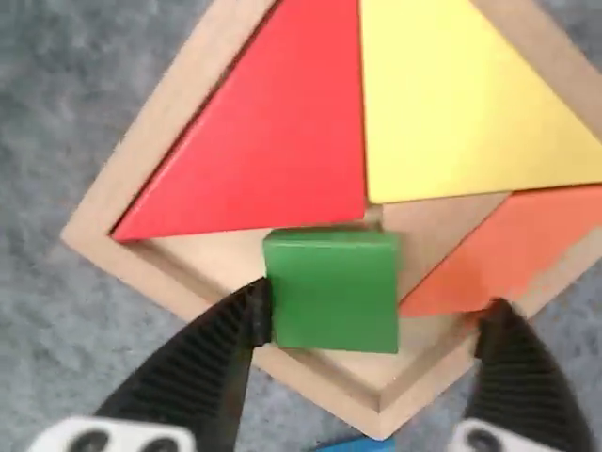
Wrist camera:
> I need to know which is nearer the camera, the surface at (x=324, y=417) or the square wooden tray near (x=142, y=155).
square wooden tray near (x=142, y=155)
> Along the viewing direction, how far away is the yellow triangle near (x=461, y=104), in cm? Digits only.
11.3
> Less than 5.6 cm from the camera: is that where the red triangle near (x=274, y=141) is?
no
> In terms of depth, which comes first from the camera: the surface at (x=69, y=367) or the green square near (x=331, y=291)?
green square near (x=331, y=291)
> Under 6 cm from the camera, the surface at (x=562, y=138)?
no
